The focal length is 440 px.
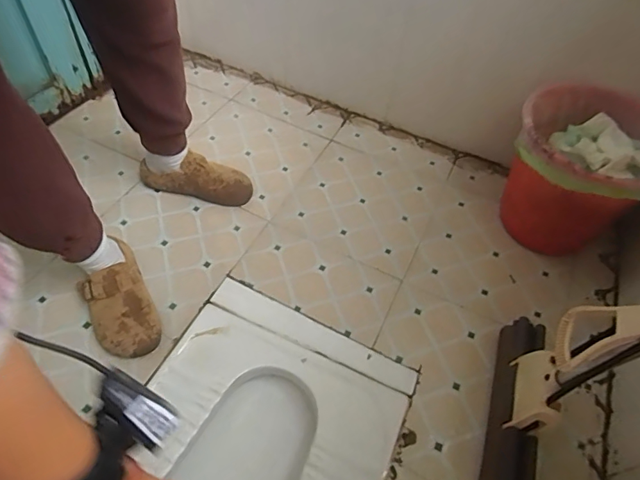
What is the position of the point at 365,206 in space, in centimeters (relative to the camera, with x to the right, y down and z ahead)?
(10.1, -7.5, 96.1)

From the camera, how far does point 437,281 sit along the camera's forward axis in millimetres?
843

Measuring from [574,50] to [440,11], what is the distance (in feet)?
0.871

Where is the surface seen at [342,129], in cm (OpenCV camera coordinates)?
(5.8, -28.4, 110.4)

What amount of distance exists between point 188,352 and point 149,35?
49.5 cm

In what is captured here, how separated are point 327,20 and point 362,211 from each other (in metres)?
0.453

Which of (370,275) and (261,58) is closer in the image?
(370,275)

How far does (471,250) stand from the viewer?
0.892m

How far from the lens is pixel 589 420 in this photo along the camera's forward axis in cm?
68.5

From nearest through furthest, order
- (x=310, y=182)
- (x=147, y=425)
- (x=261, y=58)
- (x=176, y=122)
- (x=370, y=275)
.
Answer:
1. (x=147, y=425)
2. (x=176, y=122)
3. (x=370, y=275)
4. (x=310, y=182)
5. (x=261, y=58)

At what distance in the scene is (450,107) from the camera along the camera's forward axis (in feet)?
3.580

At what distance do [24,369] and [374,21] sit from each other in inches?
35.77

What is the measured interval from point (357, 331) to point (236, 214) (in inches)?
13.95

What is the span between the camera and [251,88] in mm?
1178

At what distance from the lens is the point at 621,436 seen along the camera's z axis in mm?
712

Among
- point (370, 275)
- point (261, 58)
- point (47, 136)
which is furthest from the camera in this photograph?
point (261, 58)

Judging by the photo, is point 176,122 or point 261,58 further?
point 261,58

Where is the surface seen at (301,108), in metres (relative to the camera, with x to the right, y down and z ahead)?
(-0.049, -0.353, 1.151)

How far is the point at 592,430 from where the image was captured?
2.209 feet

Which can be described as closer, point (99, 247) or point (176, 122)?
point (99, 247)

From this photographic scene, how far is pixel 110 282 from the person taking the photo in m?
0.722

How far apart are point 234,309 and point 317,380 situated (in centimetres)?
19.4

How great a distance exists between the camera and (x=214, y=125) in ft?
3.555
